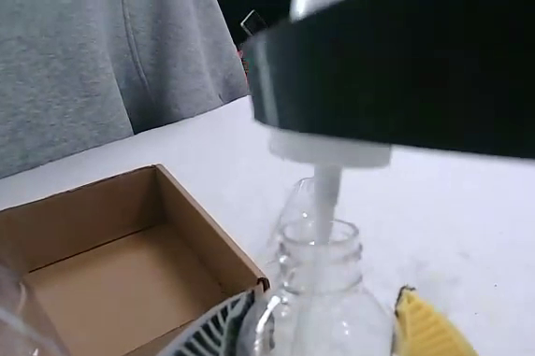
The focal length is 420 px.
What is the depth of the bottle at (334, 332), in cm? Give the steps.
True size ≈ 3.9 cm
Edge pixels: (240, 332), (394, 332)
Size in the image = 394 − 240 = 154 px
Depth = focal length × true size / size in the image = 420 × 3.9 / 154 = 10.6 cm
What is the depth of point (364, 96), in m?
0.064
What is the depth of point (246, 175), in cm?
39.3
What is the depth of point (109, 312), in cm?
26.2
